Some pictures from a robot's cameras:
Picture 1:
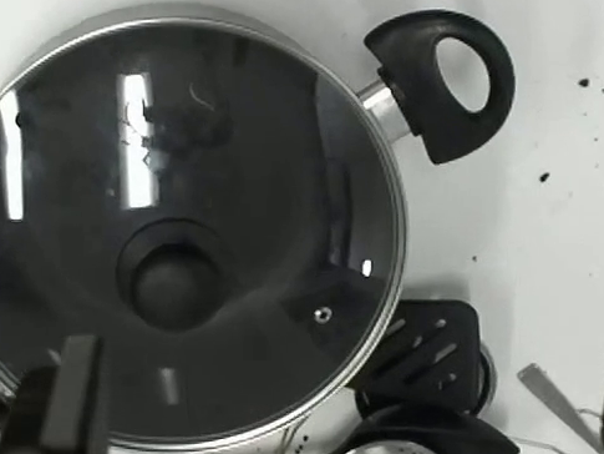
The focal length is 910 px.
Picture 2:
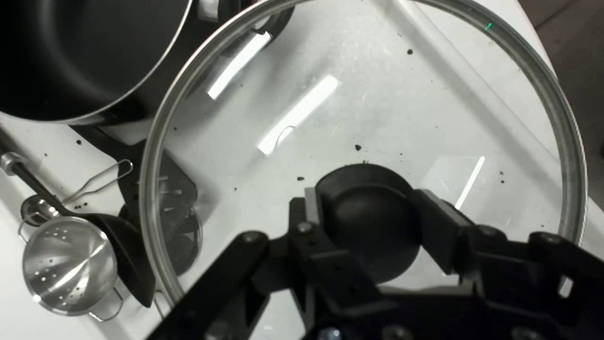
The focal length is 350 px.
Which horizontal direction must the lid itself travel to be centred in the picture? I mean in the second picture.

left

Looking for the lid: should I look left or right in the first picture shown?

left

